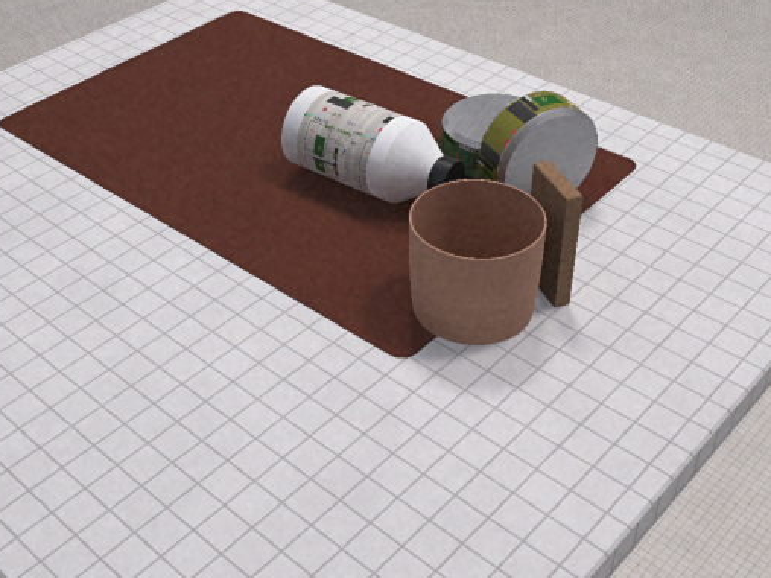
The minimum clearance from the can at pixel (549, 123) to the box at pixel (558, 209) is 50 millimeters.
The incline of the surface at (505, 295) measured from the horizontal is 88 degrees.
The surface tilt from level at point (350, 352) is 0 degrees.
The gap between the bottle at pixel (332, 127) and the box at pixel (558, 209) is 73 millimeters.
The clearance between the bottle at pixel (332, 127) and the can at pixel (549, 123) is 9 millimeters.
